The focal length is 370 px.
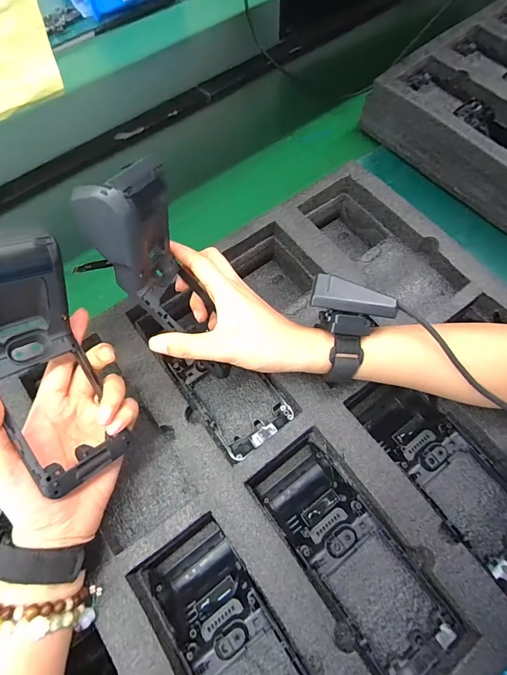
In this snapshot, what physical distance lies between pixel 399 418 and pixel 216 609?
0.835ft

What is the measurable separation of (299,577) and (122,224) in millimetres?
296

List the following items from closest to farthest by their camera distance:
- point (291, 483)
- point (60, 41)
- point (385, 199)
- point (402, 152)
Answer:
point (291, 483) → point (385, 199) → point (402, 152) → point (60, 41)

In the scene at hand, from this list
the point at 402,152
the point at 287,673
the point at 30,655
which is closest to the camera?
the point at 30,655

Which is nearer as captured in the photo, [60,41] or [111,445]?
[111,445]

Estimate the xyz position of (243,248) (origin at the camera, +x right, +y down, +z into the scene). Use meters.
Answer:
(-0.012, -0.105, 0.436)

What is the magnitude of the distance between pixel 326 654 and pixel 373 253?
1.260 feet

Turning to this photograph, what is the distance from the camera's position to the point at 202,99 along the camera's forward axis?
2.201 ft

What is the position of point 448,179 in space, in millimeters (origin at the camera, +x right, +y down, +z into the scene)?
(279, -227, 529)

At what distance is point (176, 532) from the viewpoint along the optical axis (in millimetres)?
307

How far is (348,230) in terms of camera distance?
50.8 cm

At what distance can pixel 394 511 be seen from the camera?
30.9 cm

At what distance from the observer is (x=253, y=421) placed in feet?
1.190

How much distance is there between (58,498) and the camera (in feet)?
0.835

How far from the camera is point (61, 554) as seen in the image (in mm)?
256

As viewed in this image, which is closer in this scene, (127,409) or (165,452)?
(127,409)

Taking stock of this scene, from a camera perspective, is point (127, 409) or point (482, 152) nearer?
point (127, 409)

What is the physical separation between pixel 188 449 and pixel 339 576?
16.5 centimetres

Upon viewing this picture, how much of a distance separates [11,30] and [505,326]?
42.5cm

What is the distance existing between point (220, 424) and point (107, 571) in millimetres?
147

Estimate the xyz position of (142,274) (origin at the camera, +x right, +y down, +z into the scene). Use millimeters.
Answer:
(-85, -48, 279)

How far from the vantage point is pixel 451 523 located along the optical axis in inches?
12.62

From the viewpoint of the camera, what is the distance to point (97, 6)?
777 mm
